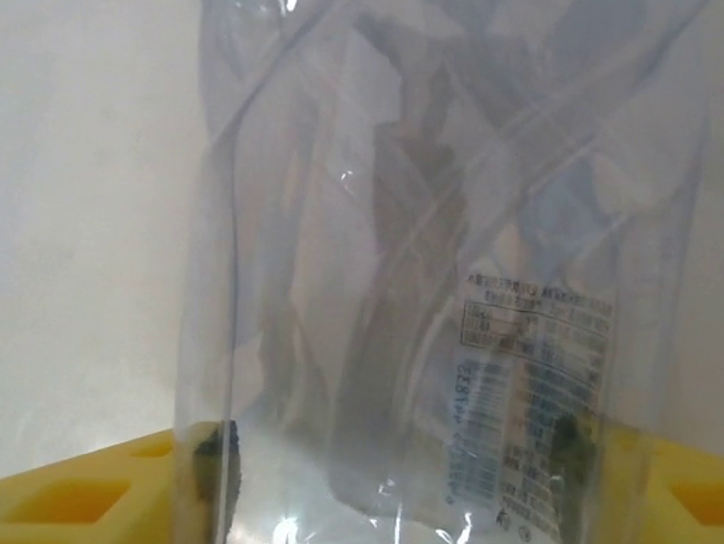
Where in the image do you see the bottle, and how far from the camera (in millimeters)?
(446, 194), 98 millimeters

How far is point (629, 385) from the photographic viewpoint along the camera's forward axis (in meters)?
0.102

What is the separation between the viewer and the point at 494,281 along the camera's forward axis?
9.8cm

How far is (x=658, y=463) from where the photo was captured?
7.2 cm

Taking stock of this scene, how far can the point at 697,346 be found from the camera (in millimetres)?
89

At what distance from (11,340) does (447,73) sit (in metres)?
0.101

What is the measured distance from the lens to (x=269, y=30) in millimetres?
98

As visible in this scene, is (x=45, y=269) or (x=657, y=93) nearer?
(x=657, y=93)

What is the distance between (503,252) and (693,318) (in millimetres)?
33

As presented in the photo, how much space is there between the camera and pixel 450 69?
96 millimetres

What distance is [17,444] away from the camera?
0.118 metres

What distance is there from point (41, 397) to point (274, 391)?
1.98 inches

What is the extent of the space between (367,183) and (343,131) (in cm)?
1.0

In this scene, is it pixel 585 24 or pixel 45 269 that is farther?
pixel 45 269

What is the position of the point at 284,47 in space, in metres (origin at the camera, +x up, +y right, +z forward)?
(0.040, -0.014, 0.098)

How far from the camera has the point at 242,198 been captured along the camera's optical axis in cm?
10.2

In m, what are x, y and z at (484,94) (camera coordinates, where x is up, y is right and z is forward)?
(0.031, 0.022, 0.096)
